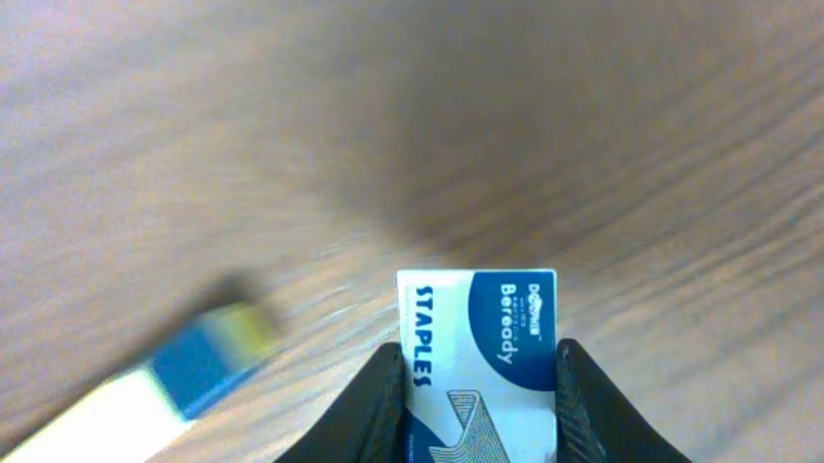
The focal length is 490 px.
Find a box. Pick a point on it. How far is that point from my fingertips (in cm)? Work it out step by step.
Where the fingertips would meet: at (472, 381), depth ≈ 9.5 cm
Box: at (479, 312), depth ≈ 8.4 cm
Forward = object depth - fingertip depth = 8.4 - 9.5 = -1.1 cm
Right of the fingertips ≈ 0.1 cm
Down from the fingertips ≈ -1.6 cm
Straight-line distance = √(forward² + right² + down²) = √((-1.1)² + 0.1² + (-1.6)²) = 1.9 cm
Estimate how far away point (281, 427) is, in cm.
15.1
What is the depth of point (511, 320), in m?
0.084
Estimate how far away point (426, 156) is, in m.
0.149
